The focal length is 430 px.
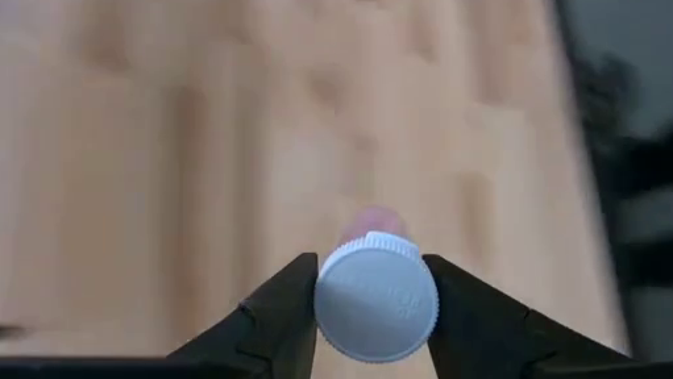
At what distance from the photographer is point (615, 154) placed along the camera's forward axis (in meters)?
0.426

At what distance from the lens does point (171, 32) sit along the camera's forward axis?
415mm

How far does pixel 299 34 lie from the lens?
0.427 m

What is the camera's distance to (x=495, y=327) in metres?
0.067

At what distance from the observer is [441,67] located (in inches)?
17.04

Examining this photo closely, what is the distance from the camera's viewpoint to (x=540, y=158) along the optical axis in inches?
16.43

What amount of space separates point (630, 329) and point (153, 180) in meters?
0.451

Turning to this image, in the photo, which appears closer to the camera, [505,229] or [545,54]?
[505,229]

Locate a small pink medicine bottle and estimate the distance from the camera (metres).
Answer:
(376,295), 0.087 metres

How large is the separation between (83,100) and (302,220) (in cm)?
22.8

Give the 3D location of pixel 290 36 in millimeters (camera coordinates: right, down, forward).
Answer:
(-46, -152, 426)

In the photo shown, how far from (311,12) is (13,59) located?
0.282 meters

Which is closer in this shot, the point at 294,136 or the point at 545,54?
the point at 294,136

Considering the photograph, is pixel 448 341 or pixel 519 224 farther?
pixel 519 224

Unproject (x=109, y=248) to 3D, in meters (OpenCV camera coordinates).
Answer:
(-0.192, 0.050, 0.358)

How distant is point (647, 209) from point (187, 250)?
1.430 feet

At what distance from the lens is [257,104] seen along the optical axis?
1.323ft

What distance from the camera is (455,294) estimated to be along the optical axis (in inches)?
3.17
